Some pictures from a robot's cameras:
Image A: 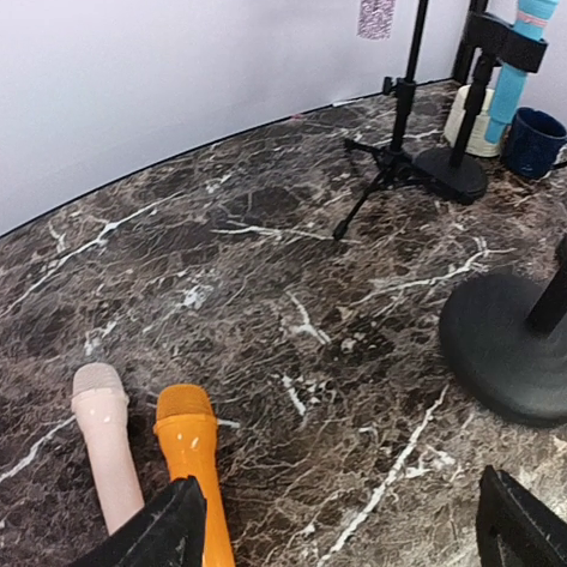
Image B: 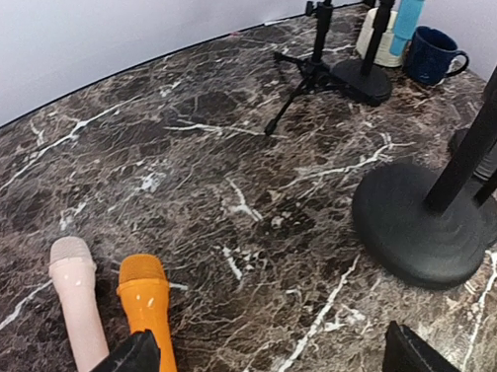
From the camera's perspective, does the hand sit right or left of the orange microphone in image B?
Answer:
Right.
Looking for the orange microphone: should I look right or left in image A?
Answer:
Left.
